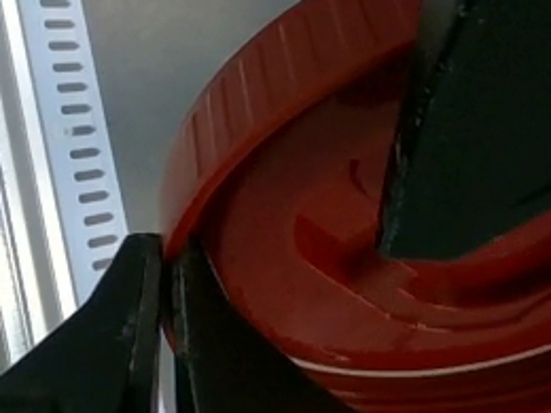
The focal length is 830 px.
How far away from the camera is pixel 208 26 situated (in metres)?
0.48

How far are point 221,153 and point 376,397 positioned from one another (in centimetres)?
9.7

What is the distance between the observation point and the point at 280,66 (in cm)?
11.2

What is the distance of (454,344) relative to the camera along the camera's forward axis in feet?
0.62

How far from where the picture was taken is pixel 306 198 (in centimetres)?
14.4

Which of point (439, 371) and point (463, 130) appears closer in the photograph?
point (463, 130)

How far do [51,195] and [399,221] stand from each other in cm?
29.2

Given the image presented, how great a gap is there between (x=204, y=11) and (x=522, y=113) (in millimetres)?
394

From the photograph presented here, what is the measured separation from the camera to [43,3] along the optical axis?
391 mm

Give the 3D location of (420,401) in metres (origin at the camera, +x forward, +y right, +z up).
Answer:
(0.194, 0.032, -0.043)

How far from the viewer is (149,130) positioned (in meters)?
0.43

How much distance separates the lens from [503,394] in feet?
0.63

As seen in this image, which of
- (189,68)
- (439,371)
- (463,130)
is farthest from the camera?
(189,68)

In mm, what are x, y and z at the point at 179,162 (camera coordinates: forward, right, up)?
(128, -15, 7)

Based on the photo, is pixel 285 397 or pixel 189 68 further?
pixel 189 68

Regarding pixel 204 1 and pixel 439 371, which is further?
pixel 204 1

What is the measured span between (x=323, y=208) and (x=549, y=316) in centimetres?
6.5

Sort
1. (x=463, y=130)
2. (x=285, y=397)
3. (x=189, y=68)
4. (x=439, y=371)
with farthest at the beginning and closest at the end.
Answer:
(x=189, y=68), (x=439, y=371), (x=463, y=130), (x=285, y=397)

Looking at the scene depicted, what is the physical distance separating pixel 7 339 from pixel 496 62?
1.000 ft

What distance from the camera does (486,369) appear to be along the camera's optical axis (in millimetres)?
196

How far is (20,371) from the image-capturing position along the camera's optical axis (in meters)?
0.09

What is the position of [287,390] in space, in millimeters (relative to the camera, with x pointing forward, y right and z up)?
(84, 1, -18)

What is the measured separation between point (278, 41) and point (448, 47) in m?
0.03
